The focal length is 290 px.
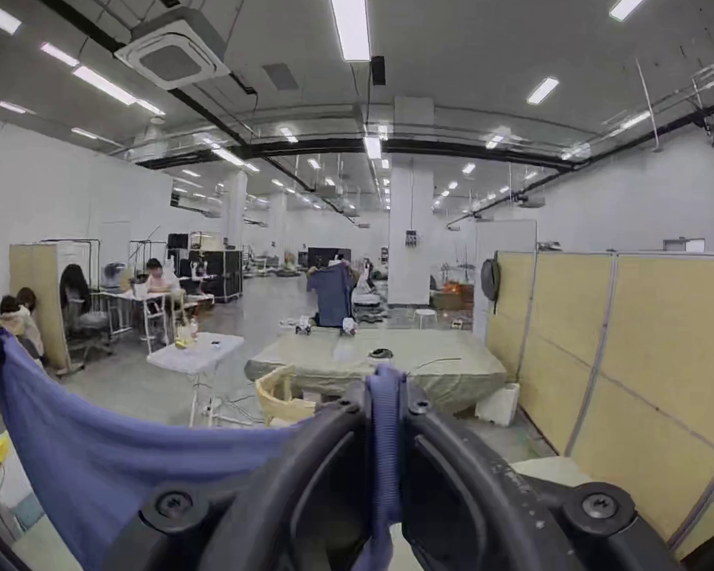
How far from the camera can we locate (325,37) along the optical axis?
3.939 m

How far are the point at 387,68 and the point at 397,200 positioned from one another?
307.0cm

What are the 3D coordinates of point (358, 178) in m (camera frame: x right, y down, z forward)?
(-0.002, -3.235, 8.338)

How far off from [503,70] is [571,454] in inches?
256.18

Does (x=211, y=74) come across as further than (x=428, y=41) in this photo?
No

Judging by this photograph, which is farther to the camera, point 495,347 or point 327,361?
point 495,347

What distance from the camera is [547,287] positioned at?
1874mm

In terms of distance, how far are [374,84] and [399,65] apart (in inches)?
37.70

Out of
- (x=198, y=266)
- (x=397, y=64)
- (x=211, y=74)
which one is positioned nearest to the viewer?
(x=211, y=74)

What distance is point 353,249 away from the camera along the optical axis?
8620 mm

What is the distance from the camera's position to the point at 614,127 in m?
4.844

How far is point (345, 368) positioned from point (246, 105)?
7.619 metres

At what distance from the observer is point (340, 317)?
3.225 meters

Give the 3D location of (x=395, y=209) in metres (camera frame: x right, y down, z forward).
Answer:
(0.876, -1.784, 6.545)

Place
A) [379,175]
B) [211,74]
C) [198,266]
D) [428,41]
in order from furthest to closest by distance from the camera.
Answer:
[379,175]
[198,266]
[428,41]
[211,74]

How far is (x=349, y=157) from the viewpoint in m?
7.838

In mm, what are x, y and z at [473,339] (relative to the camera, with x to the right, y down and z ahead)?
(1170, 566, 2745)

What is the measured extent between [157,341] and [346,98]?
6616 mm

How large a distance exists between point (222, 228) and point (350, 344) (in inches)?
282.86

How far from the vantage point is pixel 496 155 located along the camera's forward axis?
18.366 feet

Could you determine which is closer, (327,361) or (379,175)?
(327,361)

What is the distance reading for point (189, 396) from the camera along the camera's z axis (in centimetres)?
239.3

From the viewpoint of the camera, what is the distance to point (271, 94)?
6075 millimetres
